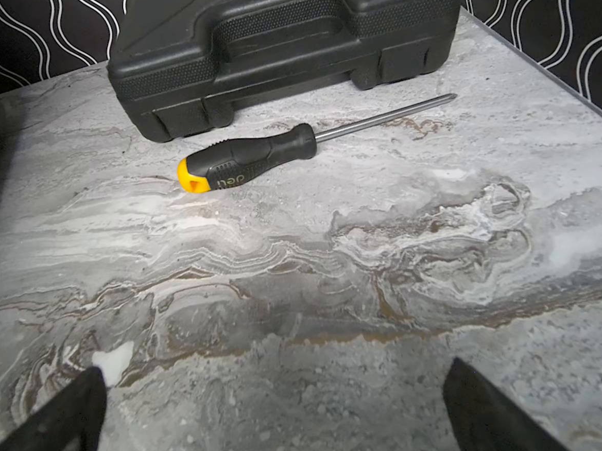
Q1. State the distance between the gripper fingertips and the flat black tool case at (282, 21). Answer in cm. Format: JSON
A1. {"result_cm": 22.5}

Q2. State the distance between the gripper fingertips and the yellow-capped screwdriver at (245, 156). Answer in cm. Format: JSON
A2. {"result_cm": 14.0}

